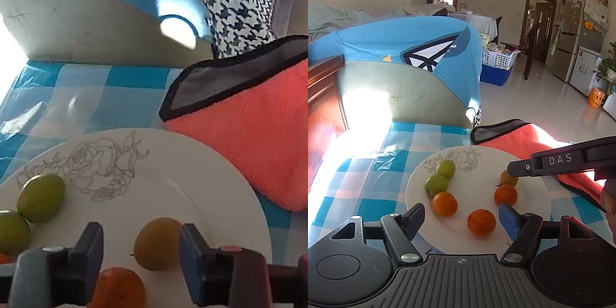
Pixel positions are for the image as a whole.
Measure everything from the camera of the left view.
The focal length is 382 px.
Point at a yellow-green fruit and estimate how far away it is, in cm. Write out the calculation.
Position in the image: (156, 243)
Edge pixels: (153, 272), (160, 217)
Span in pixels = sqrt((160 - 153)^2 + (272 - 217)^2) = 55 px
True span ≈ 2.9 cm
Depth = focal length * true span / span in pixels = 382 * 2.9 / 55 = 20.1 cm
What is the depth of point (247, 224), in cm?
19.2
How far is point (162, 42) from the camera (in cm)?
31.8
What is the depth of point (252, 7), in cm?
38.4
